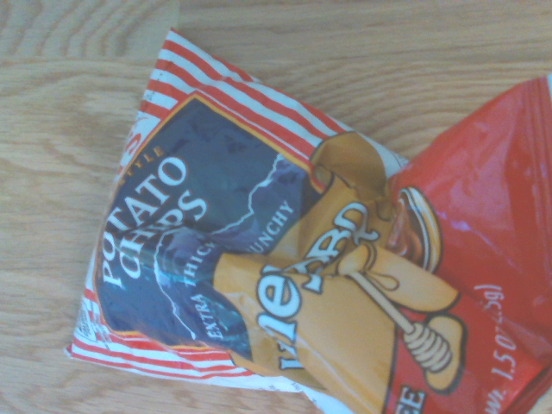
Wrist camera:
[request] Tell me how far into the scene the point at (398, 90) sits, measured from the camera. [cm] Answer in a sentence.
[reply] It's roughly 19.5 cm from the lens.
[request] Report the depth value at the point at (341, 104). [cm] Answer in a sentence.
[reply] The camera is 19.9 cm from the point at (341, 104).
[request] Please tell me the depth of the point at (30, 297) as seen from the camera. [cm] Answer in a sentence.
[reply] The depth is 22.4 cm.
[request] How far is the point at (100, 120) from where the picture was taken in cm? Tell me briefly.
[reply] Looks like 21.9 cm.
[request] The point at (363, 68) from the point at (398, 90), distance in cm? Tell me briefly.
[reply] 1.6 cm
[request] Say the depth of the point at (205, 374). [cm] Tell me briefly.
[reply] Depth: 18.7 cm.
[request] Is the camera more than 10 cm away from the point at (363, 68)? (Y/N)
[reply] Y
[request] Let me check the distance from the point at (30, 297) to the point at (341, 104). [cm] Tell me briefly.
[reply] roughly 15.3 cm
